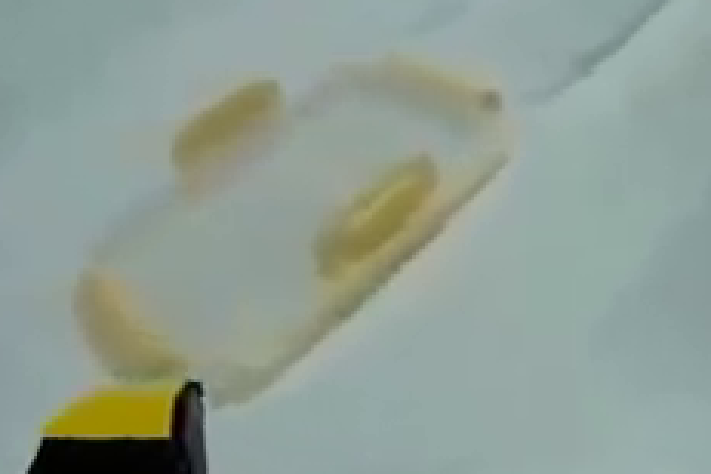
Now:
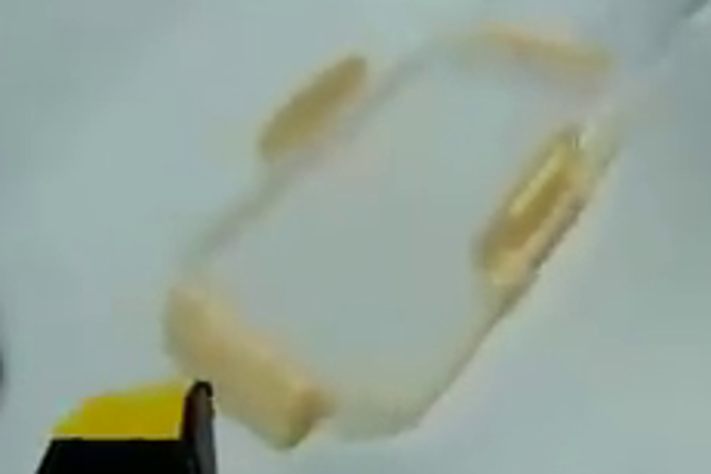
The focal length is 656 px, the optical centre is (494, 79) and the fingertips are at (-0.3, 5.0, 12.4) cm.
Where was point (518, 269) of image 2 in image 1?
[360, 276]
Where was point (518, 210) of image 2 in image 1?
[356, 225]
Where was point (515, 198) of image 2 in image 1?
[354, 214]
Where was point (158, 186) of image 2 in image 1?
[97, 183]
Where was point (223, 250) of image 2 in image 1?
[131, 242]
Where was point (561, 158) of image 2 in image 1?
[412, 181]
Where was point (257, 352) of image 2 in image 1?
[148, 328]
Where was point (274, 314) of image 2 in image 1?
[166, 299]
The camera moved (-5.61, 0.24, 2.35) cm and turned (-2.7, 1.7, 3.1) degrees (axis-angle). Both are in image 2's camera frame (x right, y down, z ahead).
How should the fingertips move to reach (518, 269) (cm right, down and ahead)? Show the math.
In image 1: (360, 276)
Lens distortion: small
With the camera's turn undone = (360, 276) rotated by (2.7, -1.7, -3.1) degrees = (351, 251)
Disparity in x = 351 − 518 = -167 px
Pixels from centre = 351 − 494 = -143 px
Depth = (focal length × move right − pixels from centre × move ahead) / disparity = (656 × (-5.61) − (-143) × 2.35) / (-167) = (-3680.16 − (-336.05)) / (-167) = -3344.11 / (-167) = 20.0 cm
Right of the camera ≈ 0.8 cm
Down from the camera ≈ 6.0 cm
From the fingertips = (right, down, depth) − fingertips = (0.8, 6.0, 20.0) − (-0.3, 5.0, 12.4) = (1.1, 1.0, 7.6) cm
If I closed now, would that point be between the fingertips? no
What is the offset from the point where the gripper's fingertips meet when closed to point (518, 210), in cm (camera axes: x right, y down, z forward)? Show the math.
In image 1: (356, 225)
Lens distortion: small
With the camera's turn undone = (356, 225) rotated by (2.7, -1.7, -3.1) degrees = (344, 201)
Disparity in x = 344 − 518 = -174 px
Pixels from centre = 344 − 494 = -150 px
Depth = (focal length × move right − pixels from centre × move ahead) / disparity = (656 × (-5.61) − (-150) × 2.35) / (-174) = (-3680.16 − (-352.5)) / (-174) = -3327.66 / (-174) = 19.1 cm
Right of the camera = (x − centre x) × depth / focal length = (518 − 494) × 19.1 / 656 = 0.7 cm
Down from the camera = (y − centre y) × depth / focal length = (210 − 79) × 19.1 / 656 = 3.8 cm
From the fingertips = (right, down, depth) − fingertips = (0.7, 3.8, 19.1) − (-0.3, 5.0, 12.4) = (1.0, -1.2, 6.7) cm
If I closed now, would that point be between the fingertips? no
